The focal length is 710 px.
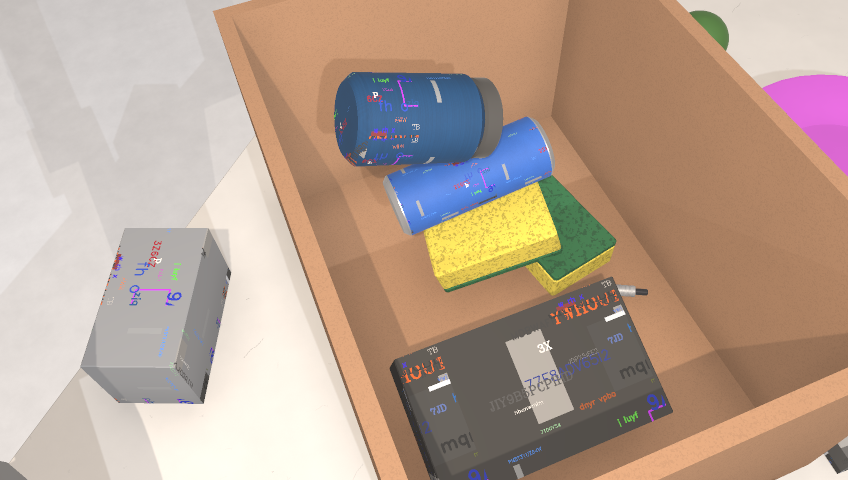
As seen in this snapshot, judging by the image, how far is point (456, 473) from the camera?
46.2 cm

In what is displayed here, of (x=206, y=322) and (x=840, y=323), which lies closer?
(x=840, y=323)

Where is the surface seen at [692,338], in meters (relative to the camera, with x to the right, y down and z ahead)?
(0.221, 0.081, 0.581)

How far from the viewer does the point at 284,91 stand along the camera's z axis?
0.569m

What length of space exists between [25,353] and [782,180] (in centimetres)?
138.2

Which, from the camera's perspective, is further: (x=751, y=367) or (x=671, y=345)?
(x=671, y=345)

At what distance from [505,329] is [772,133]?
0.209m

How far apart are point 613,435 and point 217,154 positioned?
1.344 meters

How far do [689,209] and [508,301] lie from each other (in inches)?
6.51

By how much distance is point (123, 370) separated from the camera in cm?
51.6

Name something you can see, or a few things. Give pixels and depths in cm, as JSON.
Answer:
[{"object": "box", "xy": [530, 387], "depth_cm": 48.1}, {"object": "sponge", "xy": [492, 239], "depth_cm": 58.3}]

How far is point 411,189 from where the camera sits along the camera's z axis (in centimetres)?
55.1

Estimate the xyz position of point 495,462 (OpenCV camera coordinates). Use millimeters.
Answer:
(47, 147, 466)

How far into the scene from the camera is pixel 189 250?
1.858 feet

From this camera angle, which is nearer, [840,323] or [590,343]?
[840,323]

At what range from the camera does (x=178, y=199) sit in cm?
156.2

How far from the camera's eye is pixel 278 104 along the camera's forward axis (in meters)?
0.577

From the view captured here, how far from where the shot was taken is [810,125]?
0.704 m
